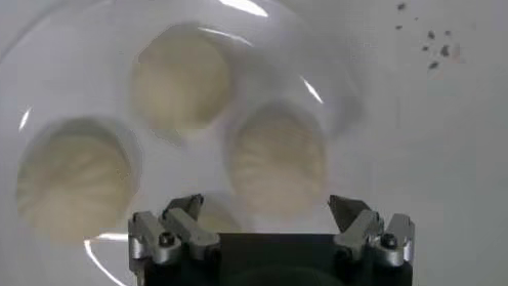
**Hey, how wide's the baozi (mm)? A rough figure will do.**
83 mm

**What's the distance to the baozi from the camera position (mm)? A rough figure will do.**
286 mm

